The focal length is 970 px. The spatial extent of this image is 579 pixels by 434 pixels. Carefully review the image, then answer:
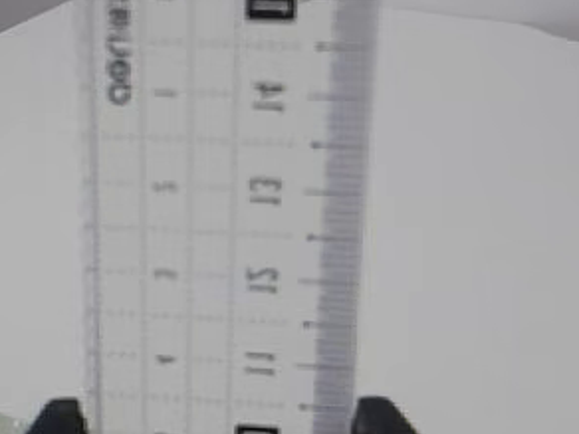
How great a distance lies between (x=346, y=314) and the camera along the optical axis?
0.111 meters

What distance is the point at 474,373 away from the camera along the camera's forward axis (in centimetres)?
41.9

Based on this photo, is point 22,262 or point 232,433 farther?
point 22,262

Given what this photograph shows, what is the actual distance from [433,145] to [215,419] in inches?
20.11

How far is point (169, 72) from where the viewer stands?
0.103 m

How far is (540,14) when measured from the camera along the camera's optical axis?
798mm

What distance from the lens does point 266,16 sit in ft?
0.337

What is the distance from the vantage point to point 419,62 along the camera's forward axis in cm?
73.2

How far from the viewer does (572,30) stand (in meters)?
0.793

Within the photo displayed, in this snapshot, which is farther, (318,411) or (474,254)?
(474,254)

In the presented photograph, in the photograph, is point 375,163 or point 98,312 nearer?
point 98,312

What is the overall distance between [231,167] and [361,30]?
20mm

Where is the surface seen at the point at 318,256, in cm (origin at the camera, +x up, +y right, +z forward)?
(-0.4, 0.3, 10.9)

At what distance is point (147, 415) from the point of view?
0.114 m

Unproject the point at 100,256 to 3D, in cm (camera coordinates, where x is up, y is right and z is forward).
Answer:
(-0.4, -2.1, 10.9)

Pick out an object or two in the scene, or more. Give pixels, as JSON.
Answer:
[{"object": "clear ruler", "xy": [223, 322]}]
